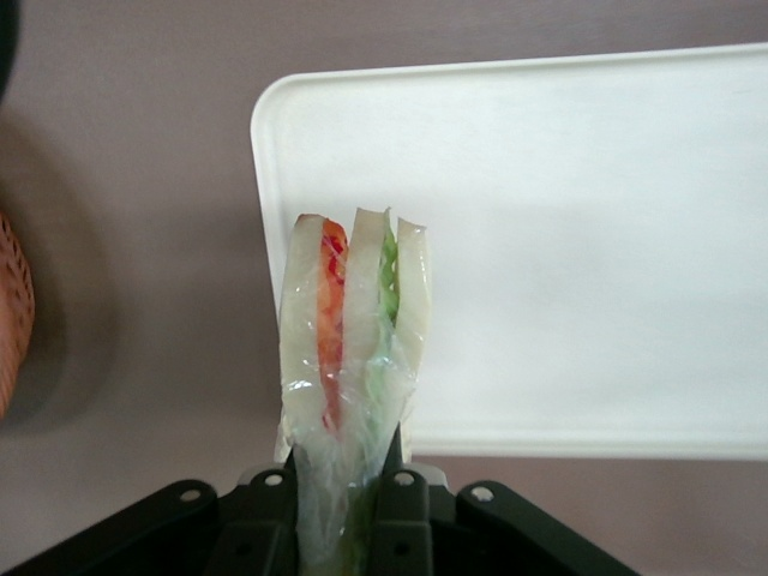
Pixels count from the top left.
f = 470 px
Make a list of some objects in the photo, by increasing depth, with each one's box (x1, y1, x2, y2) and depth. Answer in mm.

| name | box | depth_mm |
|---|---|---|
| white tray | [251, 44, 768, 460] | 291 |
| orange woven basket | [0, 212, 35, 419] | 302 |

